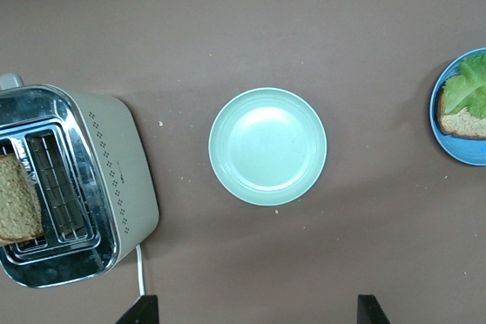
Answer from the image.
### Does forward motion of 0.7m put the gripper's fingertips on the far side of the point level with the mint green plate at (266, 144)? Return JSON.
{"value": true}

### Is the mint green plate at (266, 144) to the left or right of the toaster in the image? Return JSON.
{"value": "right"}

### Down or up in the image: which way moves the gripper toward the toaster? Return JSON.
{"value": "up"}

